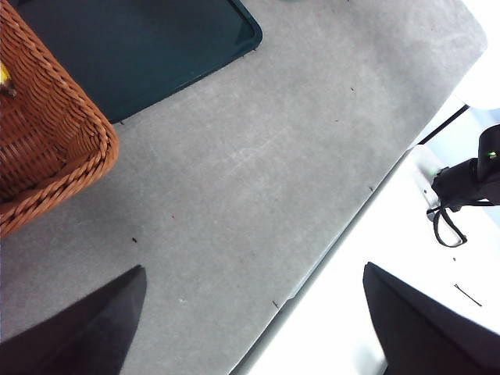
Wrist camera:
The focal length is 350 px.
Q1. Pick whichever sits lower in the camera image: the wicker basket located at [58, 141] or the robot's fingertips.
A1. The robot's fingertips.

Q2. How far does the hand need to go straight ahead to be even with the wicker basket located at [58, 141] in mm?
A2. ~207 mm.

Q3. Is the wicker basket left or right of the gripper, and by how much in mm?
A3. 177 mm to the left.

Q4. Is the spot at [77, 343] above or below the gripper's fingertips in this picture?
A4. Below.

